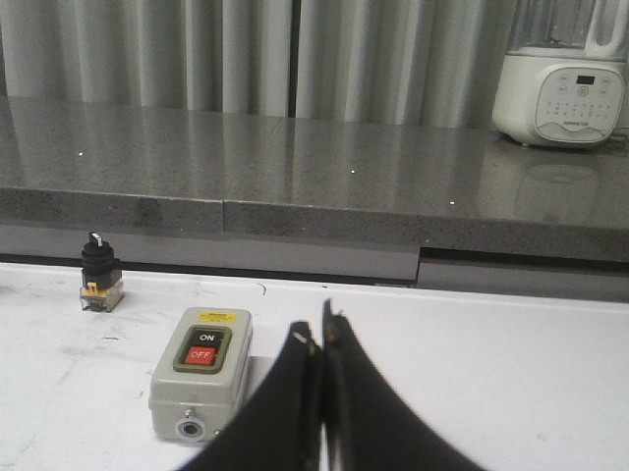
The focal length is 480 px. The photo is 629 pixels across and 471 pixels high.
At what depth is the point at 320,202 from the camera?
21.42 inches

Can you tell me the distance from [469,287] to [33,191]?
19.72 inches

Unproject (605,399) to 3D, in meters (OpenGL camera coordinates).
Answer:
(0.243, -0.145, -0.403)

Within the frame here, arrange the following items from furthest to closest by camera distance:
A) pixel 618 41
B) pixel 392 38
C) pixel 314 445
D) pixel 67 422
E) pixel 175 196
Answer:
pixel 392 38 > pixel 618 41 > pixel 175 196 > pixel 67 422 > pixel 314 445

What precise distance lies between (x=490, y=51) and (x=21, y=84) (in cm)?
106.3

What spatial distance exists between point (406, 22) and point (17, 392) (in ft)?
3.22

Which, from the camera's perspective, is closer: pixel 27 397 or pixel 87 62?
pixel 27 397

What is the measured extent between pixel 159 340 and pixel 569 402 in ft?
1.16

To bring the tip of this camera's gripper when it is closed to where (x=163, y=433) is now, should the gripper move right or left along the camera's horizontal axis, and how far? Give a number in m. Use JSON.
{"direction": "left", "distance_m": 0.103}

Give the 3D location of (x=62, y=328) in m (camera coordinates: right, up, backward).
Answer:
(-0.230, -0.096, -0.452)

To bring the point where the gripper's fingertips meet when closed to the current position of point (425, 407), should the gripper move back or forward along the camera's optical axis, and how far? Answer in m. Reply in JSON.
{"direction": "forward", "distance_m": 0.267}

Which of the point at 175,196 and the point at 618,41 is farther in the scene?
the point at 618,41

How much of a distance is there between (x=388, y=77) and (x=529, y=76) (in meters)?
0.32

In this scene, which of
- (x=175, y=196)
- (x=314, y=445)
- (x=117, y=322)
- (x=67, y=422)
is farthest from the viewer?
(x=175, y=196)

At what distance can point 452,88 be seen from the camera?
1109 mm

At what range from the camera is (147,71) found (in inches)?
42.75

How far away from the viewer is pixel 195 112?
1.08m

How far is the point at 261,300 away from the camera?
520 millimetres

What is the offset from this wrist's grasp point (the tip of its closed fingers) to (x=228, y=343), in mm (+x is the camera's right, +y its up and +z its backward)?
(-64, -57, -243)

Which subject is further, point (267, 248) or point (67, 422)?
point (267, 248)

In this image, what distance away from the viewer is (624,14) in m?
0.85

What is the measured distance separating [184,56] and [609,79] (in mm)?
857

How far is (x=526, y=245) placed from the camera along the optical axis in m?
0.53

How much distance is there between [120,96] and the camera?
3.779ft

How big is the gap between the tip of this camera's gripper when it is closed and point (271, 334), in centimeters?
35.7

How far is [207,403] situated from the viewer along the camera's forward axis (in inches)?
12.69

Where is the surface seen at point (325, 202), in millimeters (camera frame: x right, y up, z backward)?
(16, 24, -545)
